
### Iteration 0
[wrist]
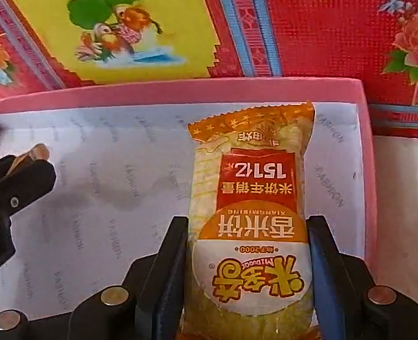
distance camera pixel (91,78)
Pixel (91,78) sits about 21.4 centimeters away.
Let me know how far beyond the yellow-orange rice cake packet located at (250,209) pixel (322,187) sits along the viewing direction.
It's 5.4 centimeters deeper.

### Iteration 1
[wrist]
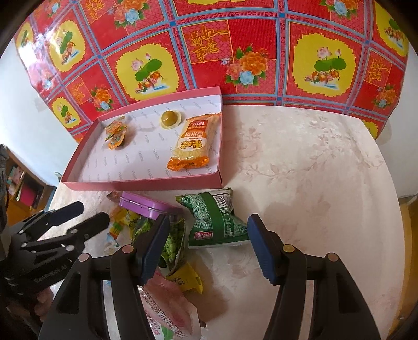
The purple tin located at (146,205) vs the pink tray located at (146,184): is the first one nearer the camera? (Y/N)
Y

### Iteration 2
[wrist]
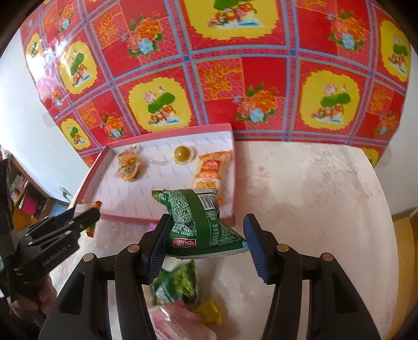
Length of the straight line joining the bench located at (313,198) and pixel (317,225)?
4.0 centimeters
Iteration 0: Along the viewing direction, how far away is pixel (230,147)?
Roughly 12.7 centimeters from the viewpoint.
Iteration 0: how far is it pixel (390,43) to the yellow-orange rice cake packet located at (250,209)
roughly 9.0 centimeters
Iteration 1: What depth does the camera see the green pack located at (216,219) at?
Approximately 11.9 centimeters.
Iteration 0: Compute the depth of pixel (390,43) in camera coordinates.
Approximately 13.1 centimeters.
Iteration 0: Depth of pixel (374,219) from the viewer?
Around 11.9 centimeters.
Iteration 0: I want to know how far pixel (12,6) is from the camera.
The camera is 17.3 centimeters from pixel (12,6).
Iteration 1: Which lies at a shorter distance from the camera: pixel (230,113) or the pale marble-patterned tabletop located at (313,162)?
It looks like the pale marble-patterned tabletop located at (313,162) is nearer.
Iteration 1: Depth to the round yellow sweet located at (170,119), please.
Estimated at 23.7 centimeters.
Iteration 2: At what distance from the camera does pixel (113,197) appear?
About 24.7 centimeters.
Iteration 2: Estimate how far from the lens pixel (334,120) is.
The camera is 20.6 centimeters from pixel (334,120).
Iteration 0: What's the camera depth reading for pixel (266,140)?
Maybe 12.7 centimeters.
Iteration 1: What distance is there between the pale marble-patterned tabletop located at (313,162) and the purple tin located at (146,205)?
Roughly 18.9 centimeters in a straight line.
